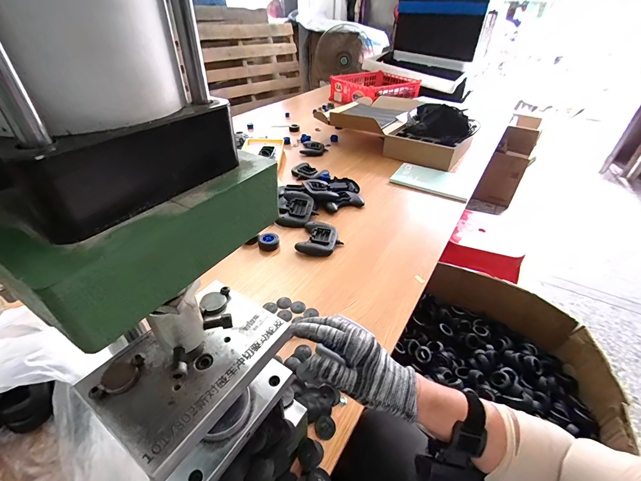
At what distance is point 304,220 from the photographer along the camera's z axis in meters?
0.885

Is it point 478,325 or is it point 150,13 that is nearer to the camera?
point 150,13

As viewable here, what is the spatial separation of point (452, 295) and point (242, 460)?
1.029 metres

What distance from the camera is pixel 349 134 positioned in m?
1.450

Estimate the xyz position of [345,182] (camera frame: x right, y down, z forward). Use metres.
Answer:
(0.091, -0.213, 1.112)

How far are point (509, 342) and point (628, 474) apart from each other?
0.756 meters

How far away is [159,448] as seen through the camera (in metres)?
0.199

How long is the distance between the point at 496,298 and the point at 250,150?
3.696 feet

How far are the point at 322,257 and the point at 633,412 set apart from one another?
4.734 ft

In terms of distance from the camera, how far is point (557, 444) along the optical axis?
341 mm

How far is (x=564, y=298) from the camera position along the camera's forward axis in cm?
177.4

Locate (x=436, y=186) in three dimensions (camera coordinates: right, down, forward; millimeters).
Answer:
(475, -223, 1254)

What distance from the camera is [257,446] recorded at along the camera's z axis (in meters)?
0.338

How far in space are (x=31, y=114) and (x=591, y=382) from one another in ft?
3.749

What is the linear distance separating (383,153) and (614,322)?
4.889 ft

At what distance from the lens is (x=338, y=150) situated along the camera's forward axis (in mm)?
1431

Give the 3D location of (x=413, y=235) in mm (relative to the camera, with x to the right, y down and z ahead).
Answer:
(279, -15, 917)

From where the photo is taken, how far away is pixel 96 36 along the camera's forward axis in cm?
10.6

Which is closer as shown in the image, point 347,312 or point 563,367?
point 347,312

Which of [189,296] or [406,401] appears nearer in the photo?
[189,296]

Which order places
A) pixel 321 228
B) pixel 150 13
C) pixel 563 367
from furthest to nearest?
1. pixel 563 367
2. pixel 321 228
3. pixel 150 13

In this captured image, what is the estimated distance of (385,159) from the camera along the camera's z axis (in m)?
1.415

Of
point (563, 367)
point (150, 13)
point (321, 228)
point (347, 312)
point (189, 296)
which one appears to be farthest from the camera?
point (563, 367)
